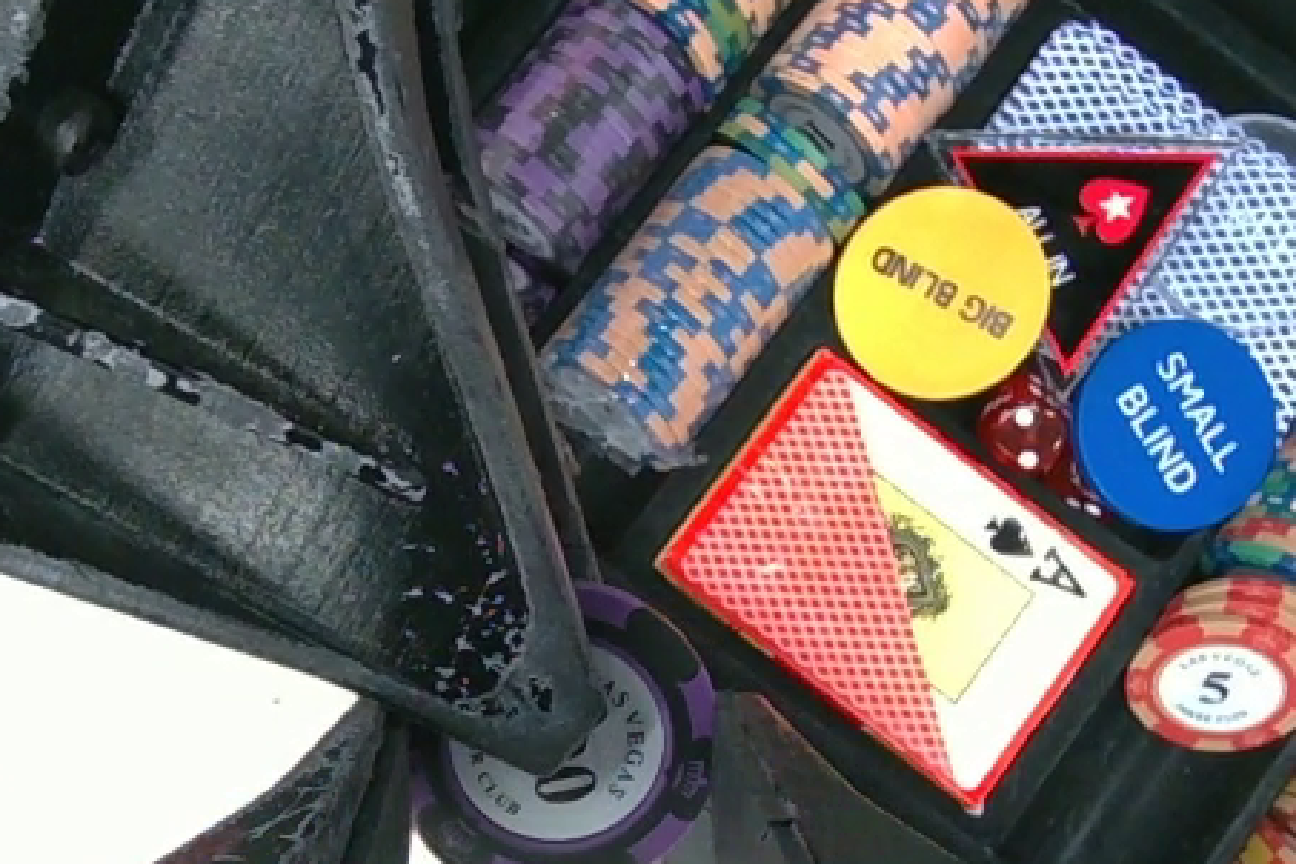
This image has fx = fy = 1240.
What's the actual width across the yellow button near (942, 270), in centimeters?
4.7 centimetres
Measure the width of the blue button near (1177, 399) from the image. Measure in centimeters.
4.7 centimetres
